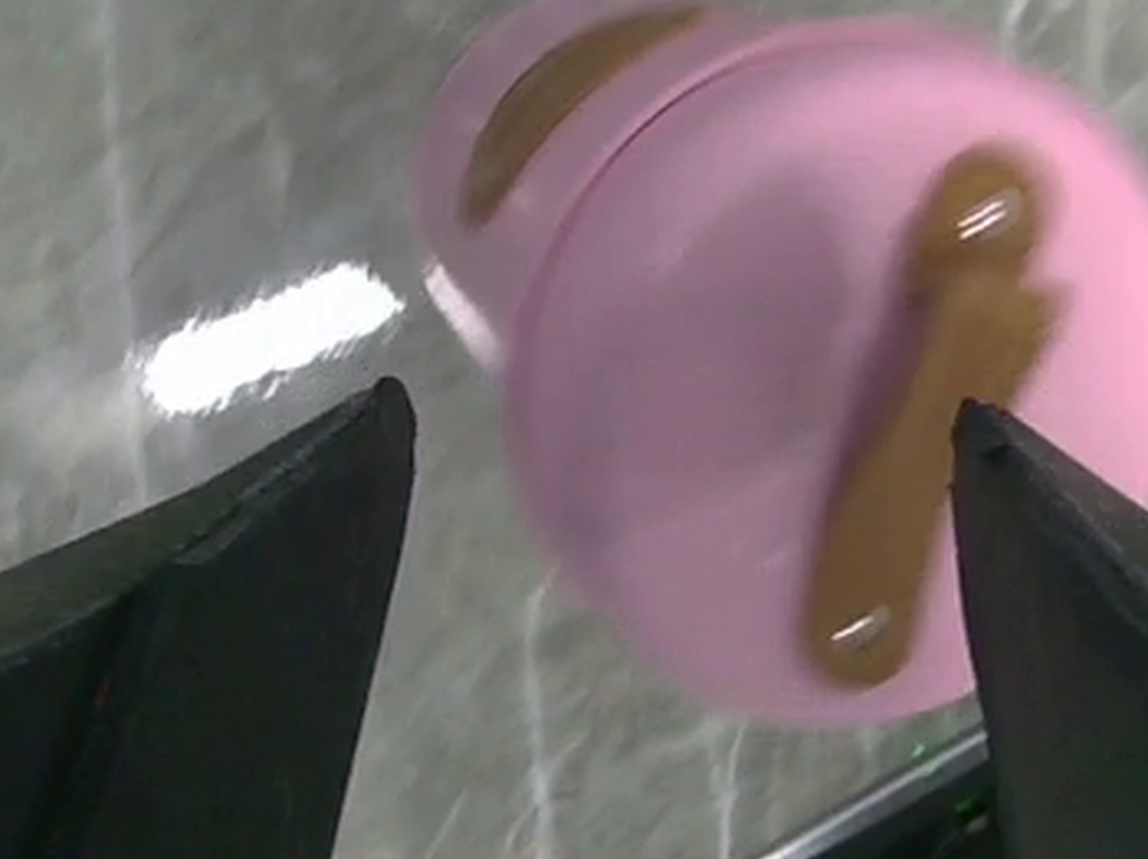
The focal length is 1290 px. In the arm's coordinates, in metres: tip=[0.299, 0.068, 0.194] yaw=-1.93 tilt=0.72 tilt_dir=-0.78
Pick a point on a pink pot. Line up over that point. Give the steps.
Pink pot: at (798, 349)
Where the gripper would land: (628, 369)
Error right in the picture: about 0.023 m
Error up in the picture: about 0.001 m
Picture right, in the arm's axes = (cos(yaw), sin(yaw)) = (cos(-1.93), sin(-1.93)) = (-0.352, -0.936)
Picture up, in the arm's axes = (-sin(yaw), cos(yaw)) = (0.936, -0.352)
Move = error right * picture right + error up * picture up = 0.023 * (-0.352, -0.936) + 0.001 * (0.936, -0.352) = (-0.007, -0.022) m
Target = tip + move = (0.299, 0.068) + (-0.007, -0.022) = (0.292, 0.046) m
Length of the move = sqrt((-0.007)^2 + (-0.022)^2) = 0.023 m
Lined up before the move (within 0.02 m)? 0.023 >= 0.02, so no
